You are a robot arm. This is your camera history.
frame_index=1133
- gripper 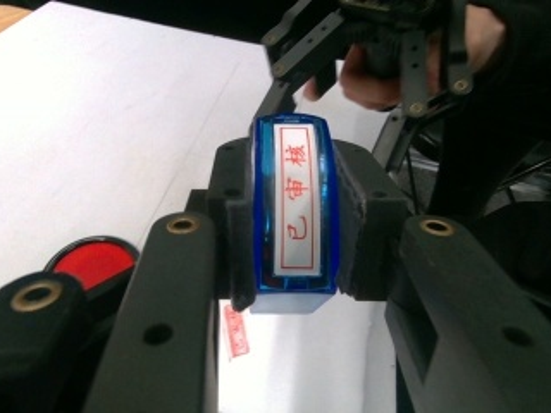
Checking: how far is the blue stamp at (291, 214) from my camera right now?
9.9 centimetres
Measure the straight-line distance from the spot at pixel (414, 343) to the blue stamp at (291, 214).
4.2 centimetres
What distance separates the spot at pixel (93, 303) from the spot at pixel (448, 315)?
6.3 centimetres
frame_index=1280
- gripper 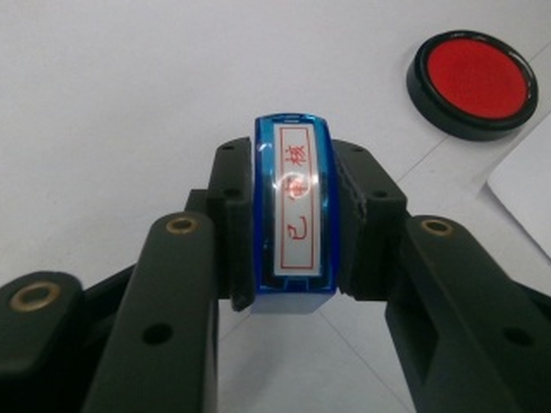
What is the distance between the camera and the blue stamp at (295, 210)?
10.0 centimetres
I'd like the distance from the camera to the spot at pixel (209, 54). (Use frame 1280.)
20.7 centimetres
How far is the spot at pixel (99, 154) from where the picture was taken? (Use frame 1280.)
17.5 centimetres
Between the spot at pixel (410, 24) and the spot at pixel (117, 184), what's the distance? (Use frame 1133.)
25.4 centimetres
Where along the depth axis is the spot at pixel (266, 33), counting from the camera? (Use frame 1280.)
21.8 centimetres
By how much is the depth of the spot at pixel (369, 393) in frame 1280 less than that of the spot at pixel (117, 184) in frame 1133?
17.4 centimetres
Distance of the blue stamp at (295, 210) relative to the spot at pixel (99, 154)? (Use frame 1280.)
12.0 centimetres
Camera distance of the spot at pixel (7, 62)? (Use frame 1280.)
19.0 centimetres
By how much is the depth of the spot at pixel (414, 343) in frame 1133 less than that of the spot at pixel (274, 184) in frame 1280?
2.4 centimetres
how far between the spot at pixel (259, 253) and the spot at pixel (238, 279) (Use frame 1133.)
0.9 centimetres
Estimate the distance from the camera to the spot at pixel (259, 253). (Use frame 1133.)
9.8 centimetres
